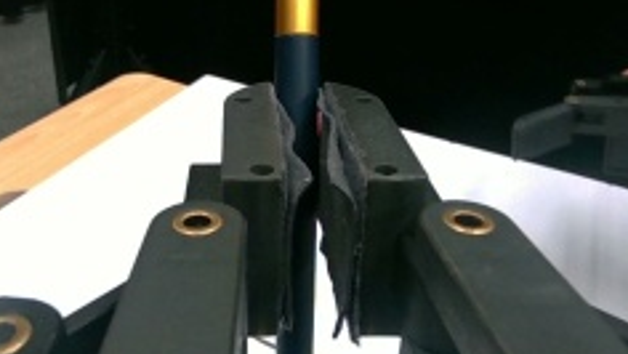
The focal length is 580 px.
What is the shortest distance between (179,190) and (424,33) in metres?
0.509

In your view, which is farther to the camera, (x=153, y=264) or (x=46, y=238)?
(x=46, y=238)

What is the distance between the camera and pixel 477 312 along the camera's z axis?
2.49 inches

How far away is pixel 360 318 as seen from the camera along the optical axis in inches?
3.58

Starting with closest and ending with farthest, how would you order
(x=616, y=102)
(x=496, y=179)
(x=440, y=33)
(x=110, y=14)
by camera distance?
(x=616, y=102) < (x=496, y=179) < (x=440, y=33) < (x=110, y=14)

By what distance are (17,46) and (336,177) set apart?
243.8 centimetres

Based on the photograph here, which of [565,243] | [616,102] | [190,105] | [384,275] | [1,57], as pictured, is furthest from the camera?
[1,57]

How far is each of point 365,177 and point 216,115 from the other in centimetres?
46.2

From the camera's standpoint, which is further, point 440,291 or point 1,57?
point 1,57

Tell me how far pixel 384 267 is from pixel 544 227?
380mm

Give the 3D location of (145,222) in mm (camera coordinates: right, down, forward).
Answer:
(-118, 31, 394)

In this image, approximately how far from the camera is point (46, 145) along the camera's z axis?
48.1 centimetres

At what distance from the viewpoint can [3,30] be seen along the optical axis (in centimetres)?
229.7

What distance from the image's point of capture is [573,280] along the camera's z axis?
0.389m

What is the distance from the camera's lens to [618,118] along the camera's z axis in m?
0.336

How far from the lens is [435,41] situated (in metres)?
0.814

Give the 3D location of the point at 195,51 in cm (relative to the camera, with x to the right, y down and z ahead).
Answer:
(-24.4, -25.7, 116.3)

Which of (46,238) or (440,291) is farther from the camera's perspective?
(46,238)

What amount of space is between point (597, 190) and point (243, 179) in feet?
1.508

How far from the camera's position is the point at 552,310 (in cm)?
6.4

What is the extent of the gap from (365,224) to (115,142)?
1.409 ft

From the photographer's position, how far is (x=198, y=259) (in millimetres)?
68

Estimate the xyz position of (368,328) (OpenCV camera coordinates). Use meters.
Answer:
(0.008, 0.023, 0.092)
